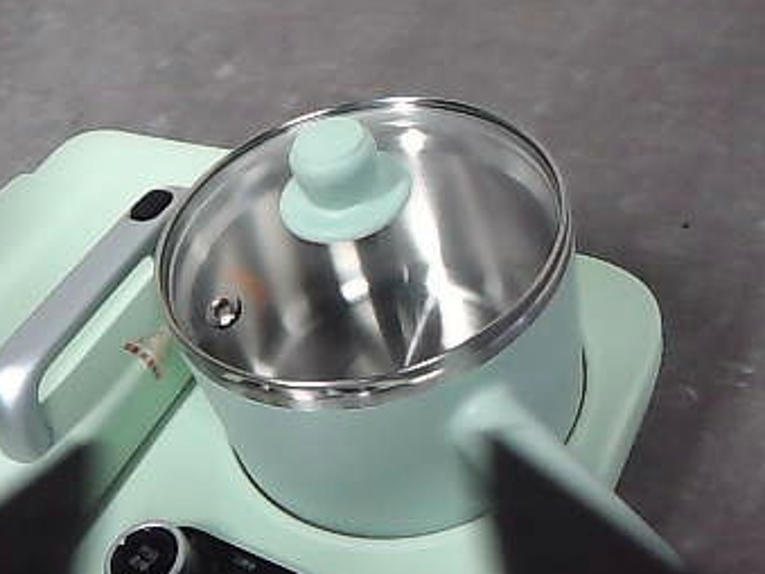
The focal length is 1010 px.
Prompt: Along the image's horizontal, which way should someone push the lid to move it toward the silver bar handle, right or left? Return JSON.
Response: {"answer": "left"}

Prompt: Were the lid swapped with the silver bar handle, would the lid move toward the left side of the frame? Return JSON.
Response: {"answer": "yes"}

